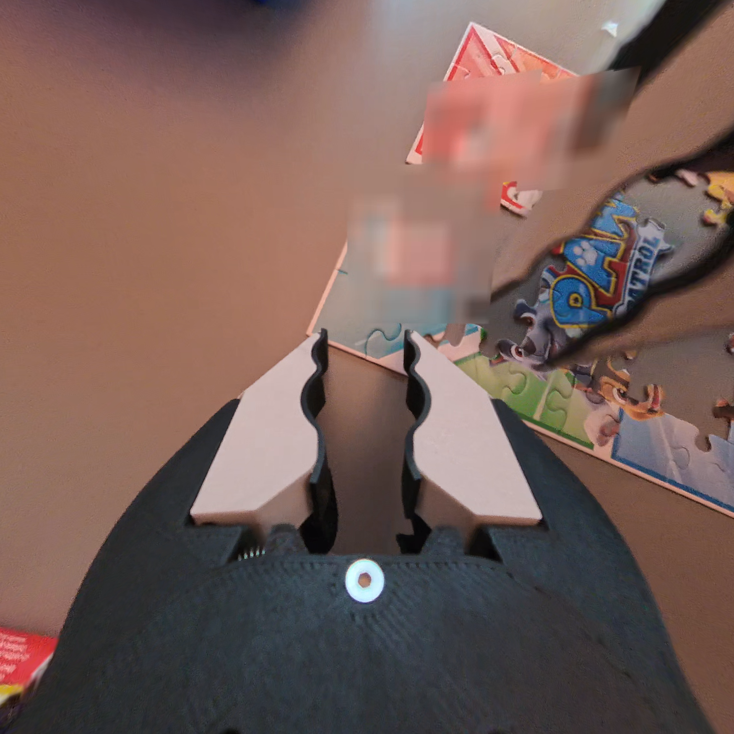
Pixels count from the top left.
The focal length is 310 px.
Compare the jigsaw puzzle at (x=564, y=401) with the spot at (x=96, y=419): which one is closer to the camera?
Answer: spot at (x=96, y=419)
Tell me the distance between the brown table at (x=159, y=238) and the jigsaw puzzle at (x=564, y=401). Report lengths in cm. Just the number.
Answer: 22.7
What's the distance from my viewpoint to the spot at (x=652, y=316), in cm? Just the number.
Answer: 11.2
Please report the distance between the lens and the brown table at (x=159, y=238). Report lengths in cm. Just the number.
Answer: 15.4
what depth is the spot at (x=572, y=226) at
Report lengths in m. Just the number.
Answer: 0.112
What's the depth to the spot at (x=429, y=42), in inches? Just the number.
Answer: 7.7
